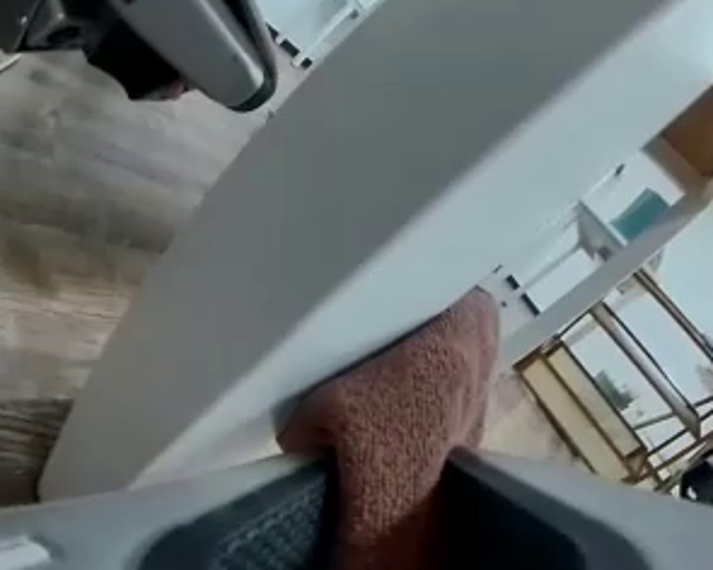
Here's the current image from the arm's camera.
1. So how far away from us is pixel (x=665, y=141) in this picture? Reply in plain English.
Close to 0.557 meters.
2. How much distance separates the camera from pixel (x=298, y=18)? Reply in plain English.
About 2.838 meters.
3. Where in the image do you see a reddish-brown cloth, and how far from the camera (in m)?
(x=412, y=394), 0.097 meters
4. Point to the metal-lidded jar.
I can't tell, because I don't see any metal-lidded jar.
